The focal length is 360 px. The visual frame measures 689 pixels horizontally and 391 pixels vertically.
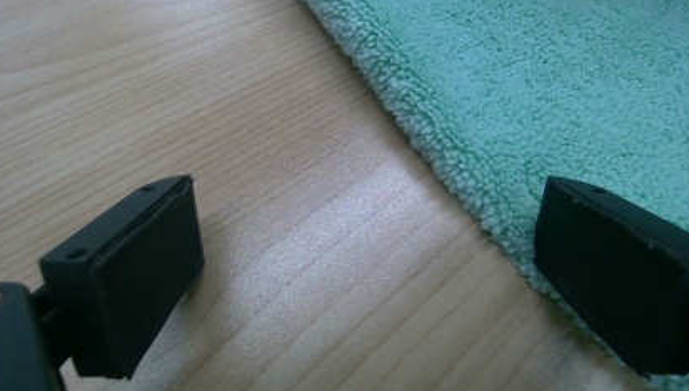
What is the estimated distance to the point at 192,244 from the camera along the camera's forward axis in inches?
3.21

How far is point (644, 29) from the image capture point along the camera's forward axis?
131 millimetres

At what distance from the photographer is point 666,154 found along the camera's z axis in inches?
4.12

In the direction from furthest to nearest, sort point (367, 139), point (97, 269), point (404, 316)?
point (367, 139) → point (404, 316) → point (97, 269)

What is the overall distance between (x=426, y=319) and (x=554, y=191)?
0.142ft

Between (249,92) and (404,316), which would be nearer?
(404,316)

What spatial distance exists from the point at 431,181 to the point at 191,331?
7.5 centimetres

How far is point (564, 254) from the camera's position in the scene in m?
0.079

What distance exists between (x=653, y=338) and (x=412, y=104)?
7.2cm

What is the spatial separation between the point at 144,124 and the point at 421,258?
94 mm

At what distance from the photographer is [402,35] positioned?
0.115m

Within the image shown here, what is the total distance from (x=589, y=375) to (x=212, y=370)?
3.60 inches

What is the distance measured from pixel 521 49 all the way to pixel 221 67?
0.101m

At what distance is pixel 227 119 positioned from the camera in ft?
0.376

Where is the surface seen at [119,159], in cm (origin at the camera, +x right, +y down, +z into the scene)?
(-6.8, -1.1, 10.7)

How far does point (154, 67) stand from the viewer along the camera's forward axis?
0.122 metres

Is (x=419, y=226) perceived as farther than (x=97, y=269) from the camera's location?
Yes

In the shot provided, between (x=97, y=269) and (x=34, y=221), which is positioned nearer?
(x=97, y=269)

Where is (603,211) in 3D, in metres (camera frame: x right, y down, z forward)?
(0.051, 0.003, 0.070)

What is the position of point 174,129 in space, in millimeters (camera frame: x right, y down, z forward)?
(-53, -21, 112)

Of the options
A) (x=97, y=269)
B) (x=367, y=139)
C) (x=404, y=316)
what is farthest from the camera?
(x=367, y=139)

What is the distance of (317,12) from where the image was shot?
0.128 metres

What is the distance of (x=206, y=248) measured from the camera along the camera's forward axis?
0.097 metres
